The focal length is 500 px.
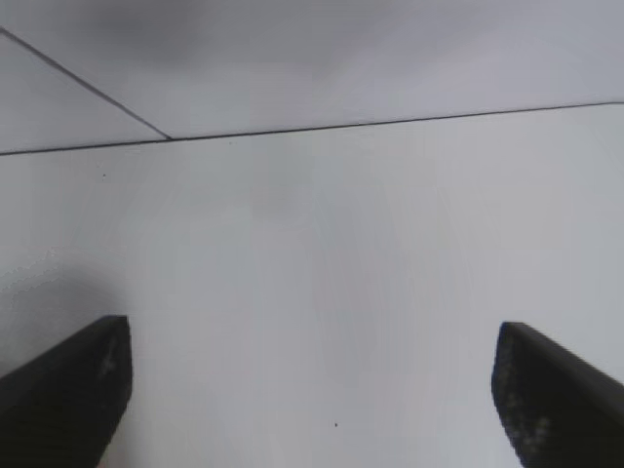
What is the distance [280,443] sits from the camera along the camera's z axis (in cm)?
32.2

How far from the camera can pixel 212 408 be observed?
32.7 cm

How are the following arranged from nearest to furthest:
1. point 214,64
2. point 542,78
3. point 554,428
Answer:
point 554,428, point 214,64, point 542,78

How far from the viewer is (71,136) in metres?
0.354

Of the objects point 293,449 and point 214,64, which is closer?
point 214,64

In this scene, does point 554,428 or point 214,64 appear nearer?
point 554,428

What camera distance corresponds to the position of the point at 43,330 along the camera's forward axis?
0.340 meters

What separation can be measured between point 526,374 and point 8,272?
0.360 m

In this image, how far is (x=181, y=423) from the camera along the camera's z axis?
0.326 metres

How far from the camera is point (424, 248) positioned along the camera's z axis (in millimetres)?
341

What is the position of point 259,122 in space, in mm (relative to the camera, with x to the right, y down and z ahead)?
(-40, -75, 345)

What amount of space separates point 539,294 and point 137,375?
273 millimetres

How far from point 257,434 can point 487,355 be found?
0.157m

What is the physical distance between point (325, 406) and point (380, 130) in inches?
7.80

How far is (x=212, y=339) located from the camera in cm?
33.4

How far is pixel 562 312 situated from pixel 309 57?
0.765ft

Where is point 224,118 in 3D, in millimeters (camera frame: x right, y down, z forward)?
(-61, -75, 331)

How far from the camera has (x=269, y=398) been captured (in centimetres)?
32.6

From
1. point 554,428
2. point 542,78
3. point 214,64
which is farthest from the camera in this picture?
point 542,78

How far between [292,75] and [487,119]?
168 mm

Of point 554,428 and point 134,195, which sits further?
point 134,195

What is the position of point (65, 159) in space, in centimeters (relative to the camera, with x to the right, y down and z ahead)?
(-19.2, -5.4, 38.1)

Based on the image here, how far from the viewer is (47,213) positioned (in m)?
0.372
